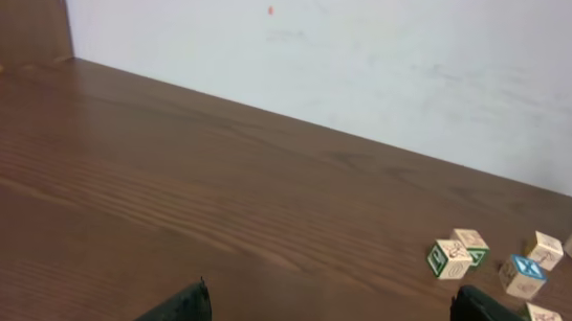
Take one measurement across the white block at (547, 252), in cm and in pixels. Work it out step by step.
Physical size ≈ 3.6 cm
Opposite edges: (532, 243), (560, 259)
Size in the image = √((560 - 532)² + (259 - 243)²) = 32 px
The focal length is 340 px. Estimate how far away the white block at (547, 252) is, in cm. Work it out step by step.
Depth = focal length × physical size / size in the image = 340 × 3.6 / 32 = 38.2 cm
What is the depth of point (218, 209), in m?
0.363
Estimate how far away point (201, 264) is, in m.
0.299
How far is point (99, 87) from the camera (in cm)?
53.1
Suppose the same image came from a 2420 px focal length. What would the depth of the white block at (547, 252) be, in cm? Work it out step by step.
Depth = focal length × physical size / size in the image = 2420 × 3.6 / 32 = 272.2 cm
